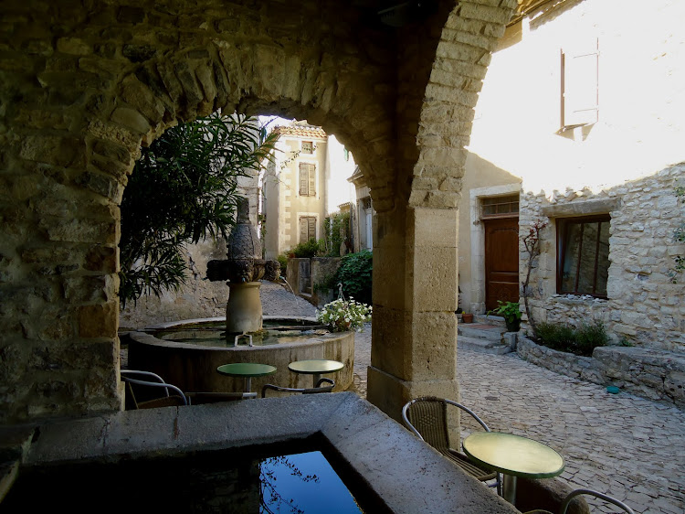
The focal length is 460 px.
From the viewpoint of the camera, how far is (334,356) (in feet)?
14.5

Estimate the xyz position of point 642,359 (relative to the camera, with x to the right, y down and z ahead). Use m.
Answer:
(3.27, 1.12, 5.03)

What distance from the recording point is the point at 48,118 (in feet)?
7.63

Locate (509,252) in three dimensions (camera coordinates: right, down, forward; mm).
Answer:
(2874, -71, 7949)

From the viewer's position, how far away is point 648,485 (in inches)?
119

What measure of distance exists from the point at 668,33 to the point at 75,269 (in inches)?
253

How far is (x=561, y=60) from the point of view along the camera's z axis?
667 cm

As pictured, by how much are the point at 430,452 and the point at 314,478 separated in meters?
0.50

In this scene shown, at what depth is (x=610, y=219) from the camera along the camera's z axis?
19.9 ft

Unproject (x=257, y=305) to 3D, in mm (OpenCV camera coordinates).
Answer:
(-936, 525, 5051)

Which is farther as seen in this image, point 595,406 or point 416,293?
point 595,406

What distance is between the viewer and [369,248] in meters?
12.6

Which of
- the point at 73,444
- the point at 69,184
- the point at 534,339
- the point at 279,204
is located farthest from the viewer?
the point at 279,204

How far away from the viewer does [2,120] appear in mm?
2270

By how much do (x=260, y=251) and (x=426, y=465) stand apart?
3811 mm

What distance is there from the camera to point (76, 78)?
2.38m

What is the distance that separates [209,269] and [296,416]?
3087 mm

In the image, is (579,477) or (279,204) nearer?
(579,477)

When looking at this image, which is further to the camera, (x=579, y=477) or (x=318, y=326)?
(x=318, y=326)

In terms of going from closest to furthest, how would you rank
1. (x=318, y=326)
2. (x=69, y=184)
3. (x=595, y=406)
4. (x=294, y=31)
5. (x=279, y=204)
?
(x=69, y=184), (x=294, y=31), (x=595, y=406), (x=318, y=326), (x=279, y=204)

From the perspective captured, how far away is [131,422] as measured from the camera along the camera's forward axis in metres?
2.20

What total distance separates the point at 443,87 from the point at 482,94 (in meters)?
5.98

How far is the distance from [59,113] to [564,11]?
691 cm
